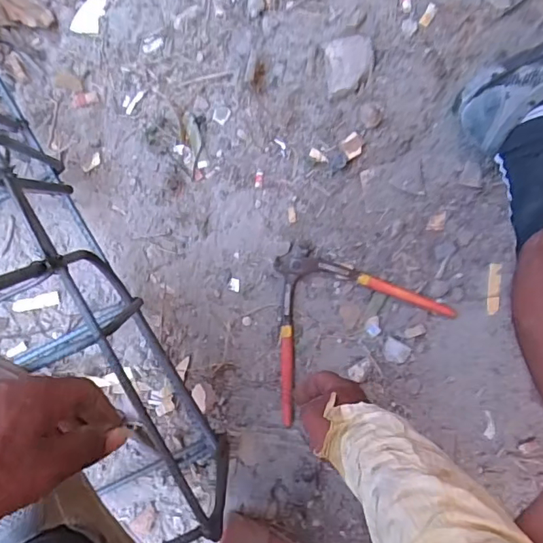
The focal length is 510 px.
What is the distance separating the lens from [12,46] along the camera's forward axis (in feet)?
2.002

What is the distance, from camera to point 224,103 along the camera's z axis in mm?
609

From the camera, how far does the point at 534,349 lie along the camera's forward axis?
41.2 cm

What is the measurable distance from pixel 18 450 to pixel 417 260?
0.469 metres

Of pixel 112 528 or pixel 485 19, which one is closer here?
pixel 112 528

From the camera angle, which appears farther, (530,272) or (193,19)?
(193,19)

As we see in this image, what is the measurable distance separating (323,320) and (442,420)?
18.5 cm

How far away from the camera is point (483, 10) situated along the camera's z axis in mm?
585

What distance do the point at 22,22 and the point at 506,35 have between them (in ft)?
1.845

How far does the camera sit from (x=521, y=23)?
1.930 ft

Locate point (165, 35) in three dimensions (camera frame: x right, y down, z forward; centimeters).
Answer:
(-12.7, -28.2, 61.1)

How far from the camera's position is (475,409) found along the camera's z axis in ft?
1.990

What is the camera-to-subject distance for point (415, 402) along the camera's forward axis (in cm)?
61.6

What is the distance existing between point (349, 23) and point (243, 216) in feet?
0.836

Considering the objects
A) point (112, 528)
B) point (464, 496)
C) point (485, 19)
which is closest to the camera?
point (464, 496)

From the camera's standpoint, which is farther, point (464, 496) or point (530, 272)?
point (530, 272)

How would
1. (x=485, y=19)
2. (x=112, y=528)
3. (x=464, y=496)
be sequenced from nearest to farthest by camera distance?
(x=464, y=496) → (x=112, y=528) → (x=485, y=19)

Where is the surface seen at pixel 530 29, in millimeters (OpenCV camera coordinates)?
(298, -278, 588)

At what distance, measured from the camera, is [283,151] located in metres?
0.609

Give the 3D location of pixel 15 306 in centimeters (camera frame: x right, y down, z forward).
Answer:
(-31.3, 4.3, 62.6)

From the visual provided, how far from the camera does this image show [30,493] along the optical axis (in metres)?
0.277

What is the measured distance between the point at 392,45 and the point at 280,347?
14.74 inches

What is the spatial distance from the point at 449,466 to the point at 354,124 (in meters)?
0.390
